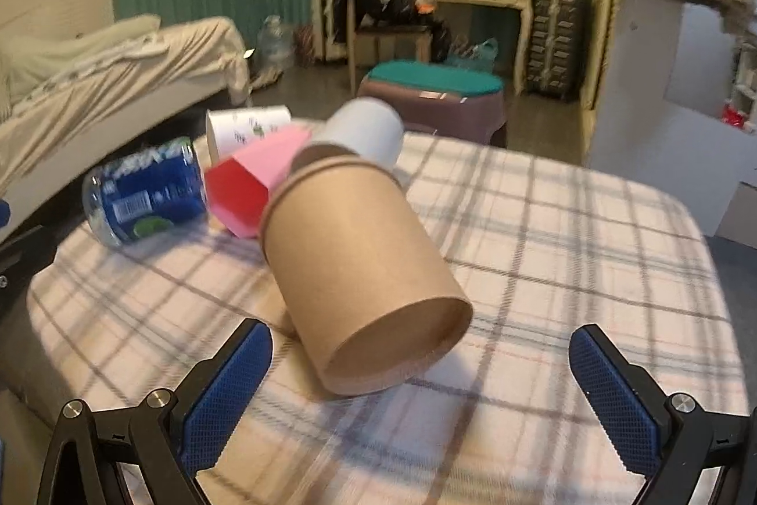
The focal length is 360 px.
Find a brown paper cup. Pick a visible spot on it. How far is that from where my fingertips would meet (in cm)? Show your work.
Where the fingertips would meet: at (425, 319), depth ≈ 12.9 cm
Brown paper cup: at (358, 278), depth ≈ 13.0 cm
Forward = object depth - fingertip depth = 13.0 - 12.9 = 0.1 cm
Right of the fingertips ≈ -2.5 cm
Down from the fingertips ≈ -1.5 cm
Distance = √(forward² + right² + down²) = √(0.1² + (-2.5)² + (-1.5)²) = 2.9 cm
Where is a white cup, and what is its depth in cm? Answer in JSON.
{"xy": [363, 132], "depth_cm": 25.4}
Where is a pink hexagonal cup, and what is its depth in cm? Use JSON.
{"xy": [253, 185], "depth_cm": 22.5}
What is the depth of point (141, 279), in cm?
20.9
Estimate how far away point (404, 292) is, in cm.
12.6
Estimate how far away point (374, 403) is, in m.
0.158
